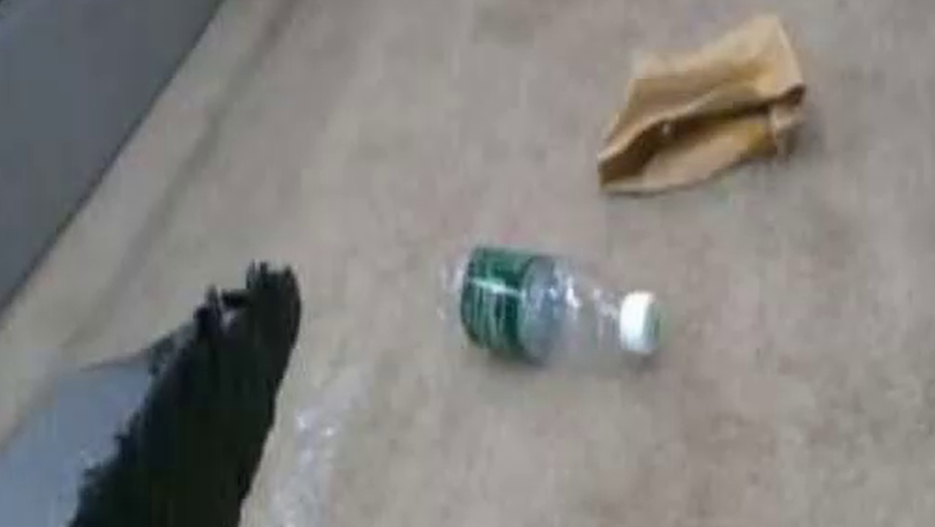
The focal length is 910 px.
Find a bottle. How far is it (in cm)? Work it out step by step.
Location: (549, 308)
Endpoints: (455, 293), (657, 335)
Apparent size = √((657 − 455)² + (335 − 293)²) = 206 px
Real size ≈ 15.7 cm
Distance = focal length × real size / apparent size = 910 × 15.7 / 206 = 69.4 cm
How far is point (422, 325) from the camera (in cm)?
76.7
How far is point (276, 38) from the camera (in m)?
1.25
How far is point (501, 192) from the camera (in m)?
0.85
